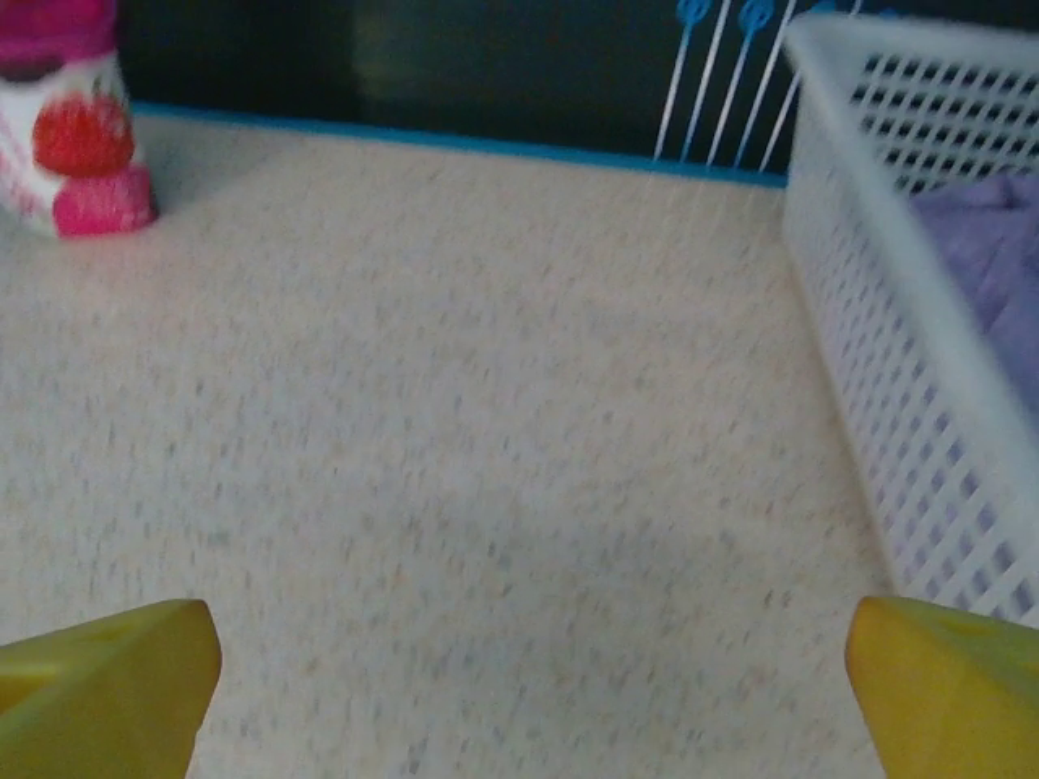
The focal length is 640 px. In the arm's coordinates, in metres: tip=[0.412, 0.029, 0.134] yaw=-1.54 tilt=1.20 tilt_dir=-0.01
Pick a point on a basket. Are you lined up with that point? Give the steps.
Basket: at (885, 408)
Spot straight below the gripper: below the picture
Error right in the picture ≈ 0.132 m
Error up in the picture ≈ 0.109 m
Picture right, in the arm's axes = (cos(yaw), sin(yaw)) = (cos(-1.54), sin(-1.54)) = (0.031, -1.000)
Picture up, in the arm's axes = (-sin(yaw), cos(yaw)) = (1.000, 0.031)
Move = error right · picture right + error up · picture up = 0.132 · (0.031, -1.000) + 0.109 · (1.000, 0.031) = (0.113, -0.129) m
Goal = tip + move = (0.412, 0.029) + (0.113, -0.129) = (0.525, -0.100) m
Length of the move = √(0.113² + (-0.129)²) = 0.171 m
Lined up (within 0.02 m)? 0.171 ≥ 0.02, so no
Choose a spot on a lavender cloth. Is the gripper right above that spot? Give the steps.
Lavender cloth: at (991, 262)
Spot straight below the gripper: below the picture
Error right in the picture ≈ 0.240 m
Error up in the picture ≈ 0.223 m
Picture right, in the arm's axes = (cos(yaw), sin(yaw)) = (cos(-1.54), sin(-1.54)) = (0.031, -1.000)
Picture up, in the arm's axes = (-sin(yaw), cos(yaw)) = (1.000, 0.031)
Move = error right · picture right + error up · picture up = 0.240 · (0.031, -1.000) + 0.223 · (1.000, 0.031) = (0.230, -0.233) m
Goal = tip + move = (0.412, 0.029) + (0.230, -0.233) = (0.642, -0.204) m
Length of the move = √(0.230² + (-0.233)²) = 0.327 m
Lined up (within 0.02 m)? 0.327 ≥ 0.02, so no
